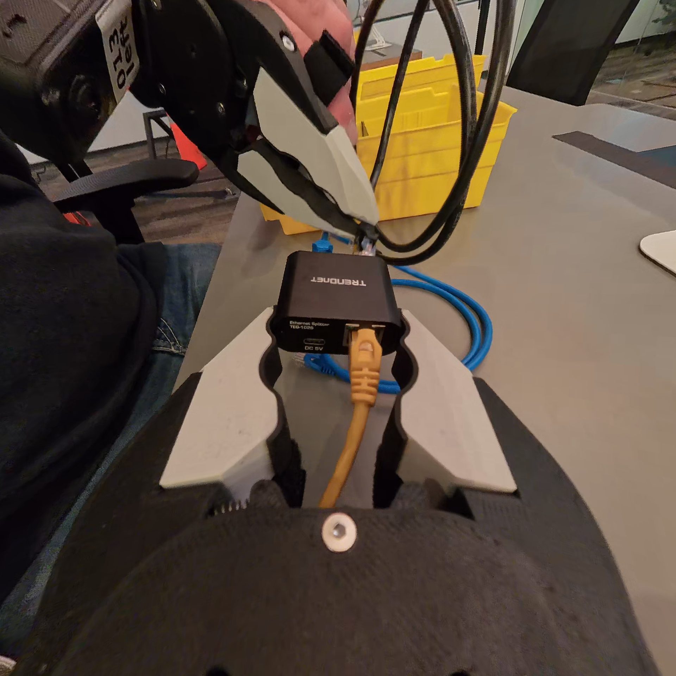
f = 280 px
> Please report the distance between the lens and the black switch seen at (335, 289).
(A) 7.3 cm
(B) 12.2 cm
B
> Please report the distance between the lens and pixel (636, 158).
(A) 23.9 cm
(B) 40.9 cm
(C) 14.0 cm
B
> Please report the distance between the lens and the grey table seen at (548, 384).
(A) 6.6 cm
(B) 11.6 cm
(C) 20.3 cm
C
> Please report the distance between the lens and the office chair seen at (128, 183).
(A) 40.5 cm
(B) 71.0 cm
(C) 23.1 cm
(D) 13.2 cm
A
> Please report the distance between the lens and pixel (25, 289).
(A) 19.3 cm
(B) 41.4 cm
A
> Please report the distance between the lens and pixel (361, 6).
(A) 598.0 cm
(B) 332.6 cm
B
